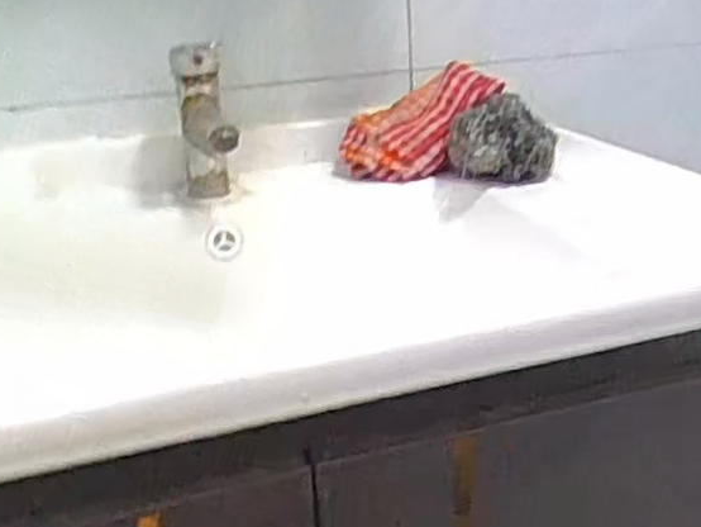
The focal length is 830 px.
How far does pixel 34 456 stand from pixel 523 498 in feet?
1.003

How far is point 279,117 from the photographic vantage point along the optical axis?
33.03 inches

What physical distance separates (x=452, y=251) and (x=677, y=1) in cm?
45.8

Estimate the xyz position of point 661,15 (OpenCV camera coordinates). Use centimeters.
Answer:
(36.6, -29.1, 95.8)

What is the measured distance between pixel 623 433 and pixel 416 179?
1.081ft

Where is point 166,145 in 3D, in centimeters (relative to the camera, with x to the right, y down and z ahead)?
(-17.6, -11.4, 80.3)

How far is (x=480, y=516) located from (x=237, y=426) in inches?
8.13

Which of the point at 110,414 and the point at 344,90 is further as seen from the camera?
the point at 344,90

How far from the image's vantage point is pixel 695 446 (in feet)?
1.785

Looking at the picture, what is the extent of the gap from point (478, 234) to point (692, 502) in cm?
29.8

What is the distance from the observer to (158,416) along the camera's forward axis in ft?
1.294

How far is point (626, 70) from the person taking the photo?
1.010m

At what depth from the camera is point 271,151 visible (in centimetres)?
83.5

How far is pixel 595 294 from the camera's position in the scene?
2.514 ft

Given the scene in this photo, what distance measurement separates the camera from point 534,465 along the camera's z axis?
1.759ft

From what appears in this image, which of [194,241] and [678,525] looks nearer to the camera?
[678,525]

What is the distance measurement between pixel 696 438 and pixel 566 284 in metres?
0.244

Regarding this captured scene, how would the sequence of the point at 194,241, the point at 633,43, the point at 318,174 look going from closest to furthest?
the point at 194,241 → the point at 318,174 → the point at 633,43

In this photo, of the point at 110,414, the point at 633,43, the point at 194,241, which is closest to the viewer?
the point at 110,414

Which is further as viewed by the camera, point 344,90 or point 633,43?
point 633,43

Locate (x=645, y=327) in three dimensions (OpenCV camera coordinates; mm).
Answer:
(169, 36, 471)

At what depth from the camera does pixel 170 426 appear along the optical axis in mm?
397

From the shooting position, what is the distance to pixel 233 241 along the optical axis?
28.82 inches
